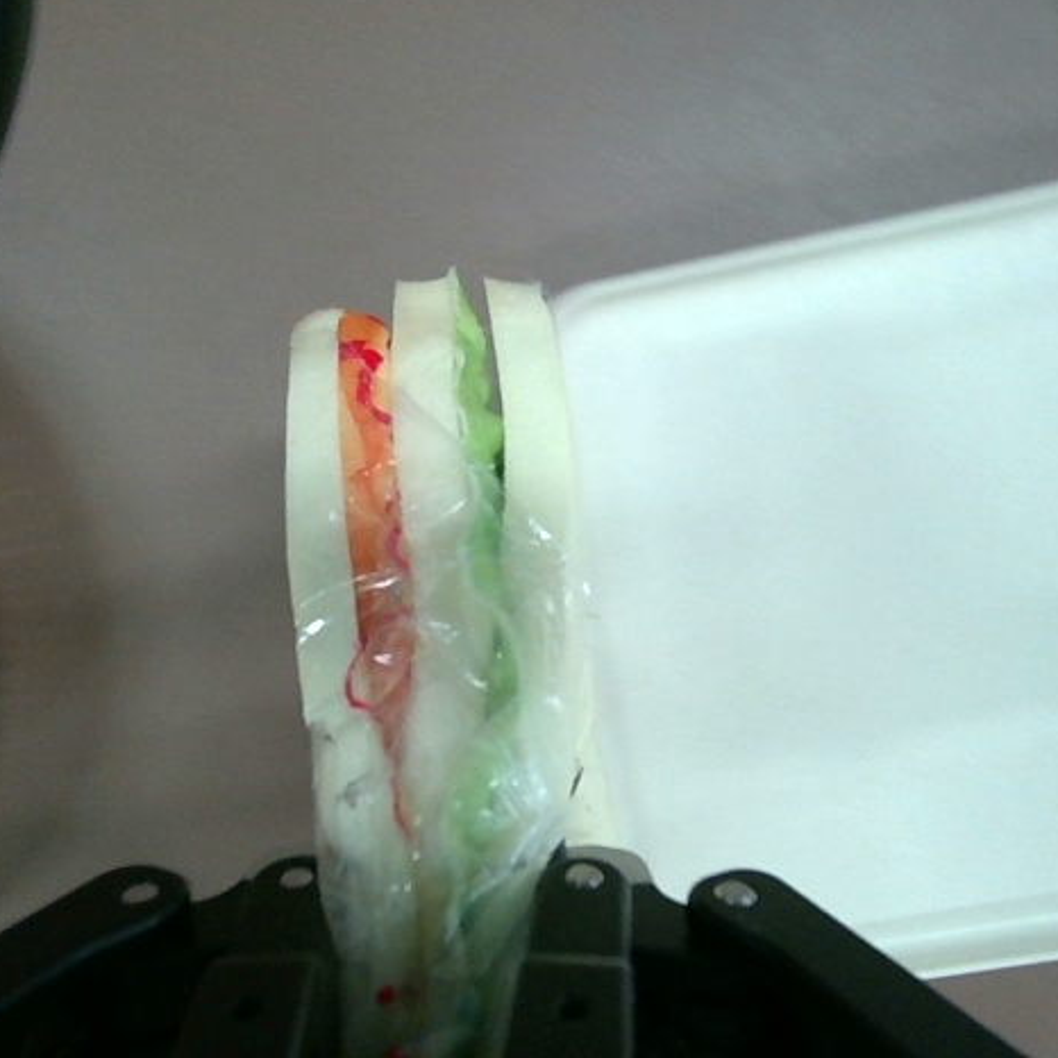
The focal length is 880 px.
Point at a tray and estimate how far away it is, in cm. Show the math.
Location: (936, 582)
Endpoints: (904, 218), (987, 970)
Size in pixels = √((987 - 904)² + (970 - 218)²) = 757 px
Actual size ≈ 27.3 cm
Distance = focal length × actual size / size in pixels = 880 × 27.3 / 757 = 31.7 cm
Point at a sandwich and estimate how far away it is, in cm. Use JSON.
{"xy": [427, 650], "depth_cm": 12.4}
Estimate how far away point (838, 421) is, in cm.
29.1
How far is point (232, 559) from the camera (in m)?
0.315
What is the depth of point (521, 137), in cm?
28.3
